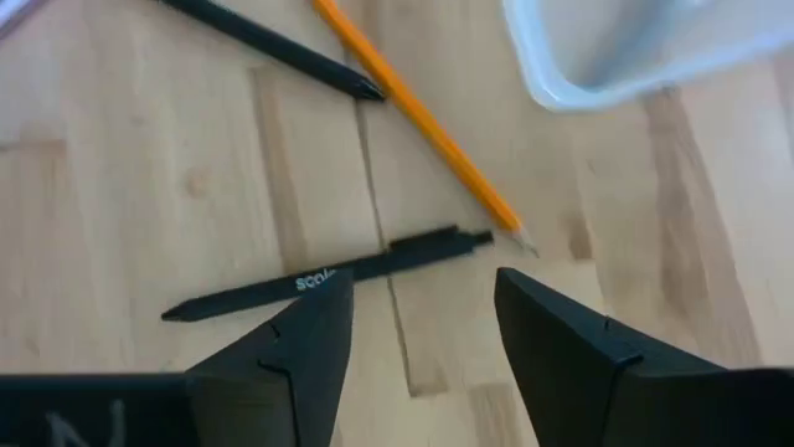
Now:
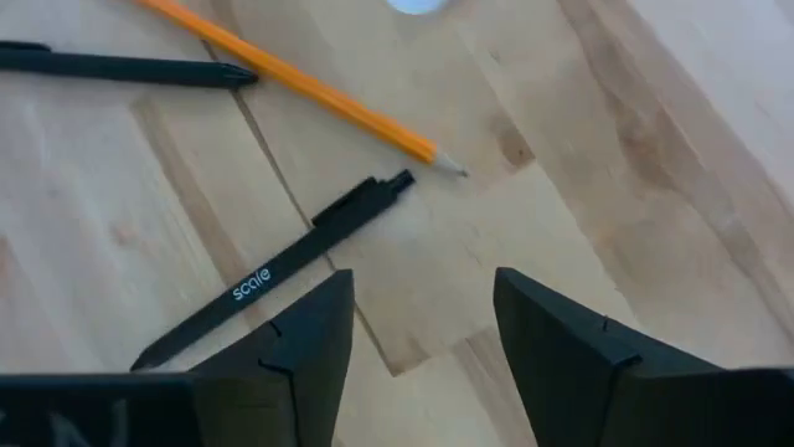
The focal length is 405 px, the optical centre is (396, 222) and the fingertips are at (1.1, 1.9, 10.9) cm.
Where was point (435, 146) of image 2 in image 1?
[519, 219]
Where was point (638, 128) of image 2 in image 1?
[677, 264]
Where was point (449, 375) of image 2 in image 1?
[460, 412]
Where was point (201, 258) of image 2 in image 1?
[267, 237]
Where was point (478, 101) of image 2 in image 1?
[563, 198]
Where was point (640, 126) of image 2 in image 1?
[680, 263]
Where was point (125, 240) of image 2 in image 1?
[196, 192]
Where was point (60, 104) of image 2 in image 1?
[175, 41]
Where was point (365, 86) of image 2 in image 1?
[474, 144]
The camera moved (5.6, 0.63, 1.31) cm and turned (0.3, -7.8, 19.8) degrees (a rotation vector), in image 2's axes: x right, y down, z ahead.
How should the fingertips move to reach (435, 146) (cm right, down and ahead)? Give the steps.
Match in image 1: (519, 219)
Lens distortion: small
With the camera's turn undone = (519, 219) rotated by (-0.3, 7.8, -19.8) degrees = (573, 168)
Parallax in x = 573 - 435 = 138 px
Pixels from centre = 573 - 396 = 177 px
Depth = (focal length · move right - pixels from centre · move ahead) / parallax = (405 · 5.6 - 177 · 1.31) / 138 = (2268 - 231.87) / 138 = 2036.13 / 138 = 14.8 cm
Right of the camera = (x - centre x) · depth / focal length = (435 - 396) · 14.8 / 405 = 1.4 cm
Down from the camera = (y - centre y) · depth / focal length = (146 - 222) · 14.8 / 405 = -2.8 cm
From the fingertips = (right, down, depth) - fingertips = (1.4, -2.8, 14.8) - (1.1, 1.9, 10.9) = (0.3, -4.7, 3.9) cm
Between the fingers? no
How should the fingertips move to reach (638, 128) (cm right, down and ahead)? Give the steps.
Match in image 1: (677, 264)
Lens distortion: small
With the camera's turn undone = (677, 264) rotated by (-0.3, 7.8, -19.8) degrees = (764, 152)
Parallax in x = 764 - 638 = 126 px
Pixels from centre = 764 - 396 = 368 px
Depth = (focal length · move right - pixels from centre · move ahead) / parallax = (405 · 5.6 - 368 · 1.31) / 126 = (2268 - 482.08) / 126 = 1785.92 / 126 = 14.2 cm
Right of the camera = (x - centre x) · depth / focal length = (638 - 396) · 14.2 / 405 = 8.5 cm
Down from the camera = (y - centre y) · depth / focal length = (128 - 222) · 14.2 / 405 = -3.3 cm
From the fingertips = (right, down, depth) - fingertips = (8.5, -3.3, 14.2) - (1.1, 1.9, 10.9) = (7.4, -5.2, 3.3) cm
Between the fingers? no
